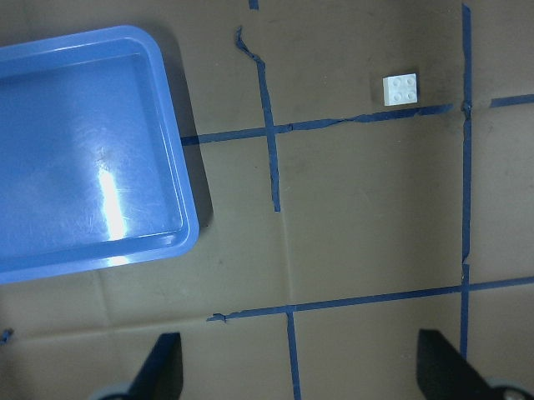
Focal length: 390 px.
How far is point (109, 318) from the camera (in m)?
0.522
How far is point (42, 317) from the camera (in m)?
0.520
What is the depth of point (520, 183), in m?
0.486
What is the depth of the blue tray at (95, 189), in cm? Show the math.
True size ≈ 26.4 cm
Edges: (64, 37), (101, 267)
Apparent size = sqrt((101 - 64)^2 + (267 - 37)^2) = 233 px
Depth = focal length * true size / apparent size = 390 * 26.4 / 233 = 44.2 cm
